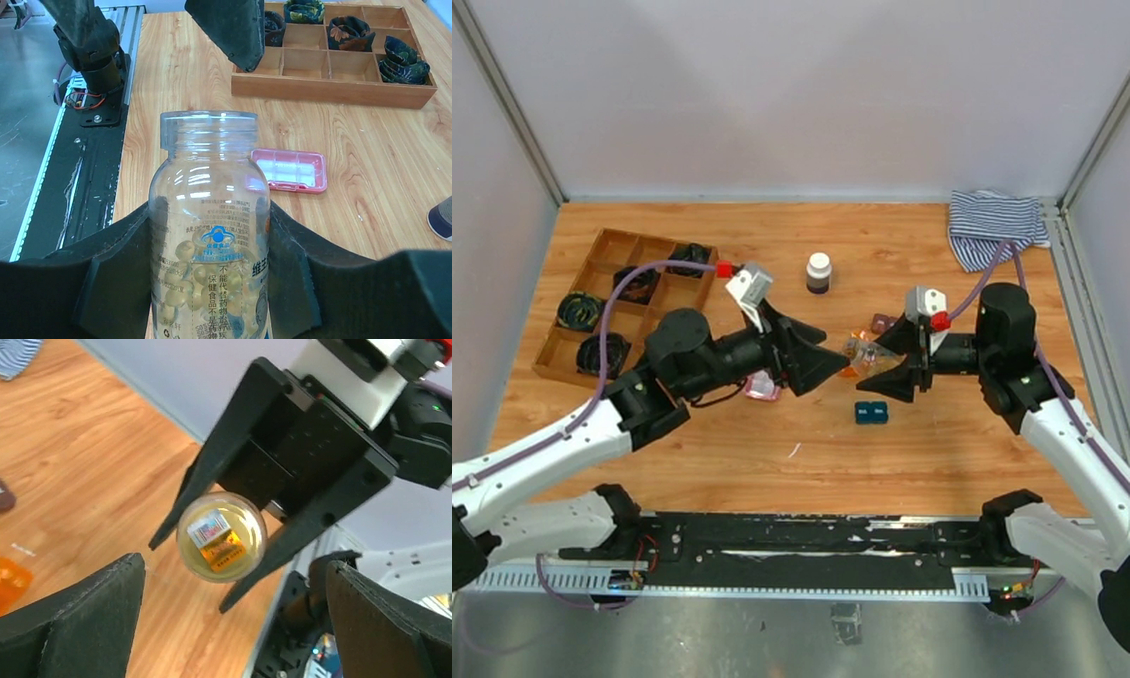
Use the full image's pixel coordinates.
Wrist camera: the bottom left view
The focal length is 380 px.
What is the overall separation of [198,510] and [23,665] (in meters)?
0.12

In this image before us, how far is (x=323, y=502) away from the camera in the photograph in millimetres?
214

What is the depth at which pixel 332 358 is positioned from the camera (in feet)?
0.68

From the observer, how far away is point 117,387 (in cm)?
68.0

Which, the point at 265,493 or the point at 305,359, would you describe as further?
the point at 265,493

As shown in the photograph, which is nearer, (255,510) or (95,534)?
(255,510)

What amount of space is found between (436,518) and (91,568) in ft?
2.08

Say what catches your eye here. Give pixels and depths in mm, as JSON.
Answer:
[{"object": "bottle", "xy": [222, 536], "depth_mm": 174}]

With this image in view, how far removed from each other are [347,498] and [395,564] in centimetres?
27.3

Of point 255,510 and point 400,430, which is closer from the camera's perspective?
point 255,510

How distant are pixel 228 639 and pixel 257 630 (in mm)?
54

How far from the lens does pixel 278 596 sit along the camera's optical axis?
585 millimetres

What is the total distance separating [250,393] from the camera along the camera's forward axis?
0.682ft

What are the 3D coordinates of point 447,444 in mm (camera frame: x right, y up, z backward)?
(166, 48, -280)

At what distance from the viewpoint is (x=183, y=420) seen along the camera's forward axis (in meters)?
0.80

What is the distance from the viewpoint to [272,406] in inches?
9.11

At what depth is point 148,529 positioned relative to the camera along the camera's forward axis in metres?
0.53

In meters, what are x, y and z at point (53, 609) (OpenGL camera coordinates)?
(-0.041, -0.024, -0.089)
